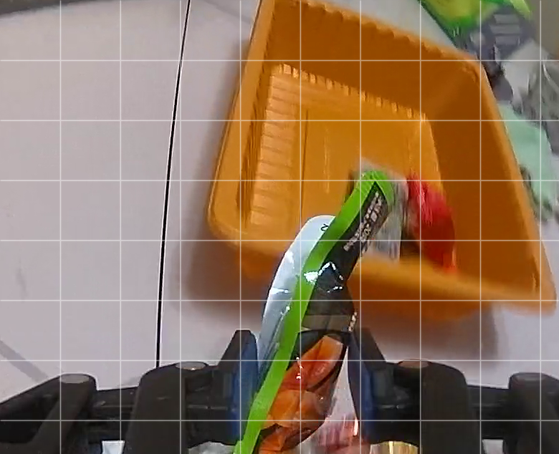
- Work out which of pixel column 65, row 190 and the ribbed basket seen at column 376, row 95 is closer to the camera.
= pixel column 65, row 190
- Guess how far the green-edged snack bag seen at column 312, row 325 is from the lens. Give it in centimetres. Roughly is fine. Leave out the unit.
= 15
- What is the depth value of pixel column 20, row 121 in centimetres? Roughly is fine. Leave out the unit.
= 34
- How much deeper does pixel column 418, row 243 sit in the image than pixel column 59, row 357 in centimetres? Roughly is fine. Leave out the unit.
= 11
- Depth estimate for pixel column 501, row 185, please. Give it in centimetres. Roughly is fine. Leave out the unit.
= 37
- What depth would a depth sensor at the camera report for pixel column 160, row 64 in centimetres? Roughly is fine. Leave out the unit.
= 42
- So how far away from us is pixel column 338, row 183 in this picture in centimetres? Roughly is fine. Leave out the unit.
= 40
